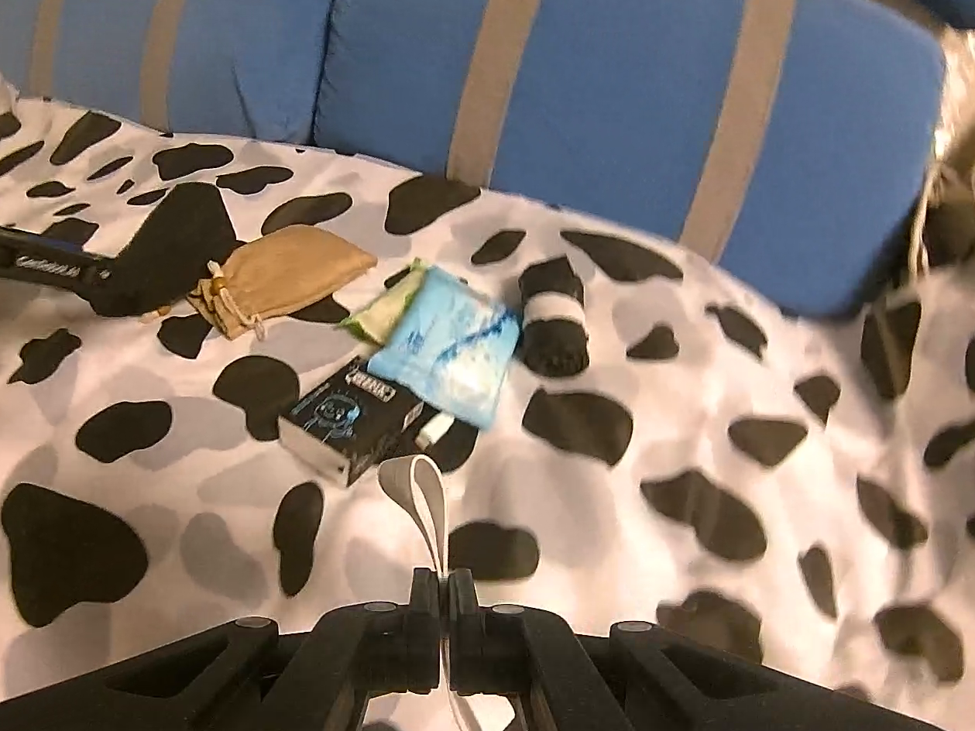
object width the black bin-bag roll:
4 cm
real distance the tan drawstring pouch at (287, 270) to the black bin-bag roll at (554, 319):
19 cm
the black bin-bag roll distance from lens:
37 cm
